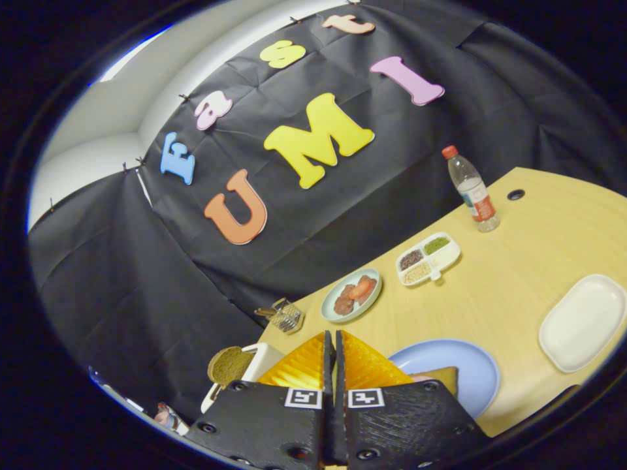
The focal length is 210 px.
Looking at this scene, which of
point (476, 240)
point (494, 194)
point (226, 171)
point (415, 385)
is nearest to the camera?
point (415, 385)

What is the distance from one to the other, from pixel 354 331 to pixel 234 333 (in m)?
0.74

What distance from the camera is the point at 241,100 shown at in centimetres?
73.8

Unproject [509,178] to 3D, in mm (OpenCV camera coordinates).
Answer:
(639, -227, 439)

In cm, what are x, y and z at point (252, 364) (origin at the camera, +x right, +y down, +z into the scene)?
(-10.2, 22.1, 24.9)

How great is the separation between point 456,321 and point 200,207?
1121 mm

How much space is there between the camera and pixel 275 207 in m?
0.86

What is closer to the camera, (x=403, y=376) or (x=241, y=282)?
(x=403, y=376)

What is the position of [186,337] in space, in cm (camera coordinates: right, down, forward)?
(-62.2, 53.6, 72.9)

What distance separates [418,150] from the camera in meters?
0.65

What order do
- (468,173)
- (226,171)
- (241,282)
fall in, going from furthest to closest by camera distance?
(241,282) → (226,171) → (468,173)

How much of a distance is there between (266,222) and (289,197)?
159mm

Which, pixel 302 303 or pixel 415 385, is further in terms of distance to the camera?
pixel 302 303

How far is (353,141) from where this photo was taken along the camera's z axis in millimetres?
708

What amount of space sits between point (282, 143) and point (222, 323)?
98.2cm

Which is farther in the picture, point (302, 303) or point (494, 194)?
point (302, 303)

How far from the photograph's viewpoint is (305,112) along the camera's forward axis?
70.9 centimetres

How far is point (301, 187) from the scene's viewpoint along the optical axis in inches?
32.06

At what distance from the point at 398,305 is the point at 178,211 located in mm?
1110

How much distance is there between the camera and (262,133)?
778 millimetres

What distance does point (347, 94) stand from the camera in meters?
0.64

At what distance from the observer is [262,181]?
33.30 inches

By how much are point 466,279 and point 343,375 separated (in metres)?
0.37
